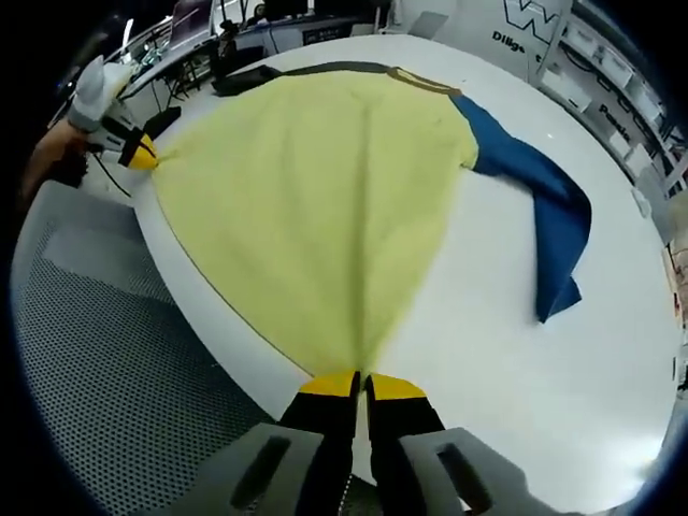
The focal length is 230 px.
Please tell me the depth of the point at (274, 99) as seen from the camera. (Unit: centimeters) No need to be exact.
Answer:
about 23 centimeters
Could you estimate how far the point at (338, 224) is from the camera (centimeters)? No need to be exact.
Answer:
about 16 centimeters
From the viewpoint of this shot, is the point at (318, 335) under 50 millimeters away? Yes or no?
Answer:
no
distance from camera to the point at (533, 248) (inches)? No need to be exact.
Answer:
about 6 inches
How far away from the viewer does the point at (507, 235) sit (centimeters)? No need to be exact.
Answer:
about 16 centimeters
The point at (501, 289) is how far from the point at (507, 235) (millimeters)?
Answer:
about 52 millimeters
